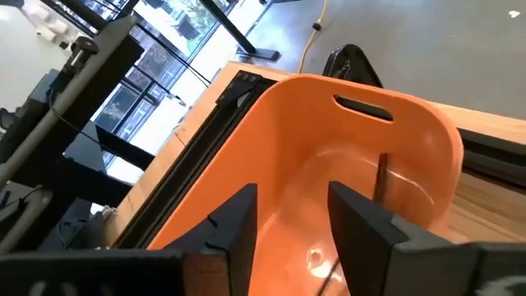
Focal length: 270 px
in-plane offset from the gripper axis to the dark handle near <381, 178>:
right 7.2cm, then down 3.2cm
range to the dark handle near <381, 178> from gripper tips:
11.0cm
